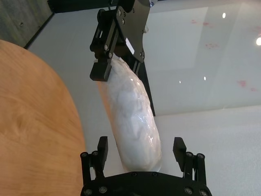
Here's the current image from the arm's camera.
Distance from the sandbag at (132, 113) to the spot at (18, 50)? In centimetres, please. ~28.4 centimetres
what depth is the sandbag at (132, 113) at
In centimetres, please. ~14.6 centimetres
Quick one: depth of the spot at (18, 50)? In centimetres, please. ~30.1 centimetres
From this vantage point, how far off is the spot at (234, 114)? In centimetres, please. ~73.1 centimetres
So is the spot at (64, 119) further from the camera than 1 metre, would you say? Nope
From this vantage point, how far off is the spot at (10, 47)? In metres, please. ~0.282 metres
